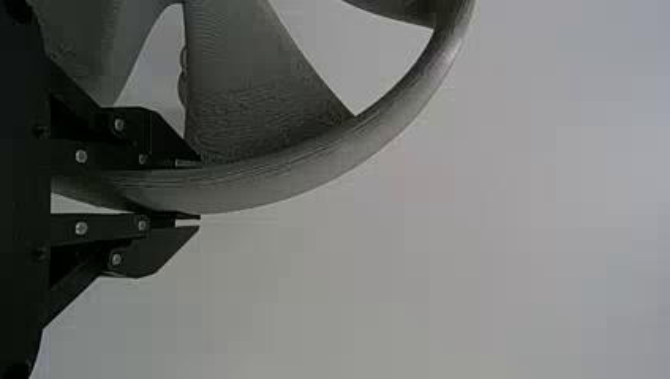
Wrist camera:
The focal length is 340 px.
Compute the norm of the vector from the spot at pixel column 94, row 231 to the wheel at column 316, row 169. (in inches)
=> 2.9 inches
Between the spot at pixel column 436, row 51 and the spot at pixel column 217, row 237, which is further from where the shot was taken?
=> the spot at pixel column 217, row 237
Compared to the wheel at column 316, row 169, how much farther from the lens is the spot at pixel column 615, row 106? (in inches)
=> 11.2 inches
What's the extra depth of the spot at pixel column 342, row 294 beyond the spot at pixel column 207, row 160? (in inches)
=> 7.5 inches
